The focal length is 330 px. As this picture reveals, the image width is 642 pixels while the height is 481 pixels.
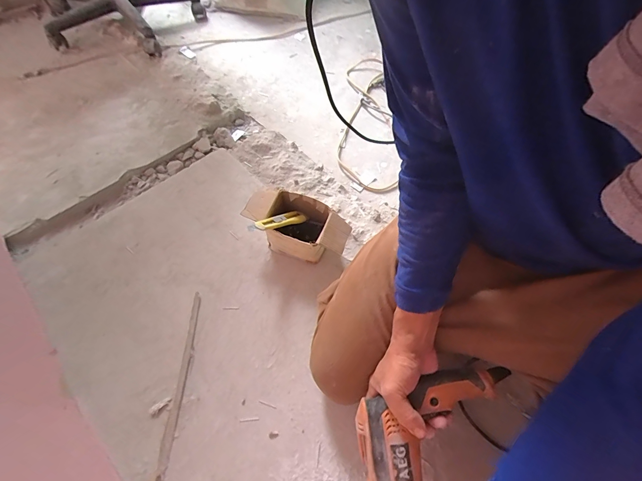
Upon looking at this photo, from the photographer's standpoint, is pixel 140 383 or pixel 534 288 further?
pixel 140 383

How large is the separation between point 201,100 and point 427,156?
2.861 ft

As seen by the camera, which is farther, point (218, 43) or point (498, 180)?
point (218, 43)

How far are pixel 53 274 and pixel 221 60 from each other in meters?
0.90

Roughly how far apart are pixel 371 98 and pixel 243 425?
0.98m

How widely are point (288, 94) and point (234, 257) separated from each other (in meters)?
0.65

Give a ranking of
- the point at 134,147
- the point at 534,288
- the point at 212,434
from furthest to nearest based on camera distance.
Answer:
the point at 134,147 → the point at 212,434 → the point at 534,288

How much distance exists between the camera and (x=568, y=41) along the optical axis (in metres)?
0.19

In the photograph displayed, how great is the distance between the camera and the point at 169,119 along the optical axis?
101.6 centimetres

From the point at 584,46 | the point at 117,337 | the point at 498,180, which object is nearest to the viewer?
the point at 584,46

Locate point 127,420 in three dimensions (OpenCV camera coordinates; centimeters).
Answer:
(-33.9, 31.6, 57.4)

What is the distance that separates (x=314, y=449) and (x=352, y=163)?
71.0 cm

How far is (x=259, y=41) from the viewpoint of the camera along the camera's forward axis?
1249mm

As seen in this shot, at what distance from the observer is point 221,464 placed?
1.789ft

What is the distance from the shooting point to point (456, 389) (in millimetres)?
450

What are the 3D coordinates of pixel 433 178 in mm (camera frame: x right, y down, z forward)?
(128, -71, 373)

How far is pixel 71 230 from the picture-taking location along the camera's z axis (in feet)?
2.61

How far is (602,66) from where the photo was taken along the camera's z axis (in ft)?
0.54

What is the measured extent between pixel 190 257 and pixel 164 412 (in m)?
0.32

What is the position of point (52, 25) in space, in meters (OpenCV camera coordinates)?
(-0.841, -0.674, 1.021)

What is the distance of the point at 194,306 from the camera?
2.233ft

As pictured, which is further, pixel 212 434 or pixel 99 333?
pixel 99 333

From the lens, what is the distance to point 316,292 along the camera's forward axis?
0.71 meters
